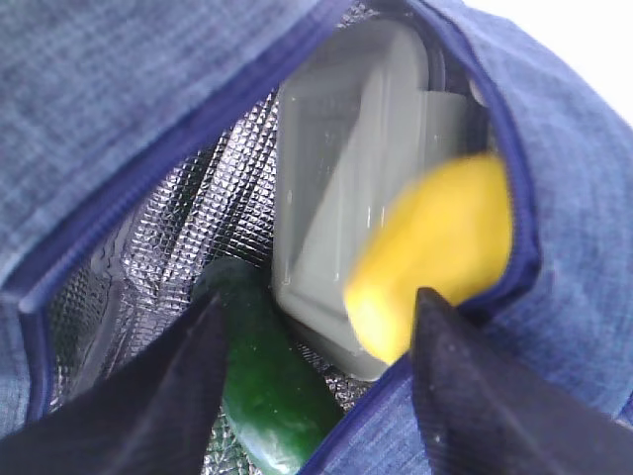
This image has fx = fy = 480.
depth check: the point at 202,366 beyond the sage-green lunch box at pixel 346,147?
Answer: no
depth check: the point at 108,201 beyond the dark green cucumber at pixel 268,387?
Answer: no
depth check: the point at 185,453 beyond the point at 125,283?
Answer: no
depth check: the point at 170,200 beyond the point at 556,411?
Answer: yes
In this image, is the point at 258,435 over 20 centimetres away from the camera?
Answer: no
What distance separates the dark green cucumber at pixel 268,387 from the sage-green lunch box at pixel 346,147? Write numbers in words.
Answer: ten centimetres
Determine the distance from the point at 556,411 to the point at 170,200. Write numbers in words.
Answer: twenty-six centimetres
